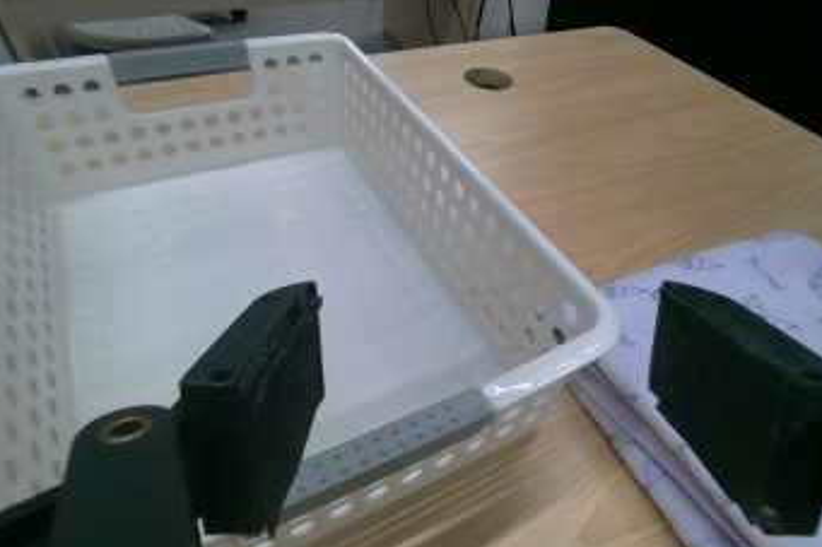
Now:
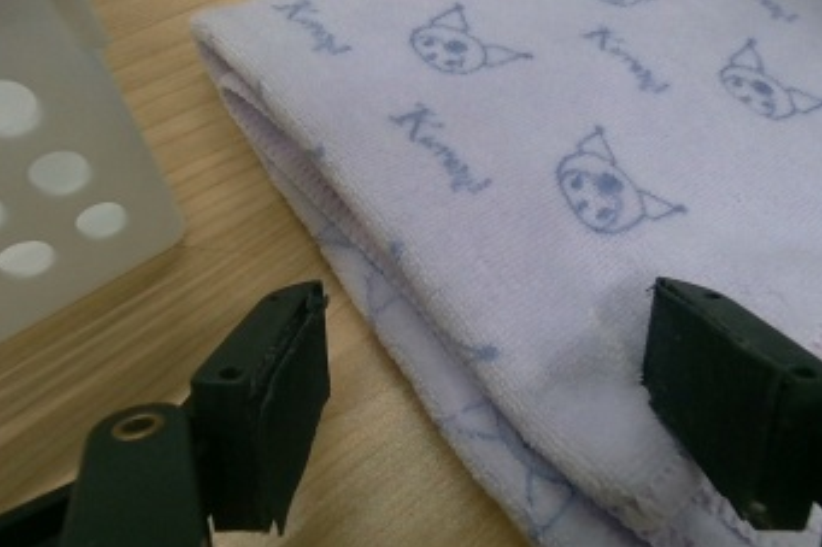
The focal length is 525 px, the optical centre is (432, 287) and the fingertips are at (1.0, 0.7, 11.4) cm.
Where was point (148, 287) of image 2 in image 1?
[507, 457]
